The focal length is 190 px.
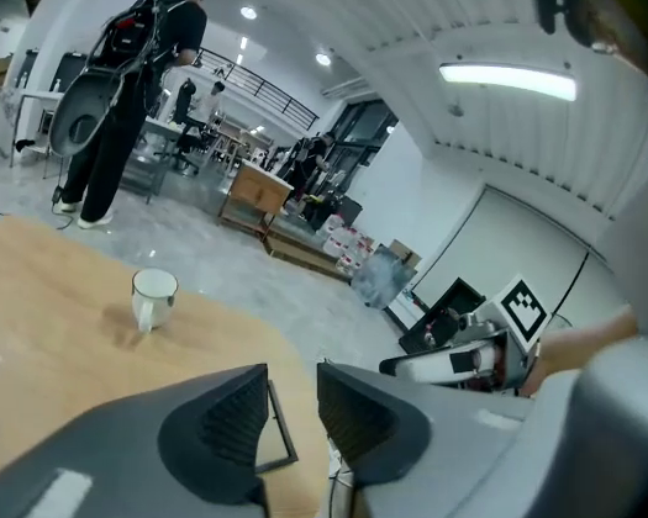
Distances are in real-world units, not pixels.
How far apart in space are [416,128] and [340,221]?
2120mm

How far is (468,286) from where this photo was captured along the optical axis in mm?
1879

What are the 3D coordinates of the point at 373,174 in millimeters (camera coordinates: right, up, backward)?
(1136, 1914, -4085)

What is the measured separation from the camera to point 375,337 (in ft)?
6.462

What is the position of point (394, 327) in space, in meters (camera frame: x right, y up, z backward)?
(1.075, -1.005, -2.637)

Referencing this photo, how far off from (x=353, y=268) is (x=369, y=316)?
89.9cm

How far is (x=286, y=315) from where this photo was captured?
1351 mm

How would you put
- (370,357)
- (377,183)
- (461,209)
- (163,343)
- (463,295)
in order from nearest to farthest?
(163,343)
(370,357)
(463,295)
(461,209)
(377,183)

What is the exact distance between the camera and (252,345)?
0.381 metres

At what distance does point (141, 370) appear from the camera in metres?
0.179

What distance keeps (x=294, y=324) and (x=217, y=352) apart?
1.038 metres

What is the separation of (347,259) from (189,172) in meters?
2.653

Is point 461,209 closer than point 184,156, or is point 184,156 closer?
point 184,156

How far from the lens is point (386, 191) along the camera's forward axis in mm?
3716

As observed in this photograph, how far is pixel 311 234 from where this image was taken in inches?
121.36

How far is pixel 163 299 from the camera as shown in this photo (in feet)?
0.753

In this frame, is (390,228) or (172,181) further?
(390,228)

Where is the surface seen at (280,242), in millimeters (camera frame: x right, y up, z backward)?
(-560, 224, -2388)

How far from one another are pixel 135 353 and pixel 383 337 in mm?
2311

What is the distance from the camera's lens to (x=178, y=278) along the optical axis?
0.953 meters

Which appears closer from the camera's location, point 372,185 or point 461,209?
point 461,209

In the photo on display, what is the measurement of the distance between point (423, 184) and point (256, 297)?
340.9 cm

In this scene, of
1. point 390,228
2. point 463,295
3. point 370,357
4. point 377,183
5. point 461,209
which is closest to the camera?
point 370,357
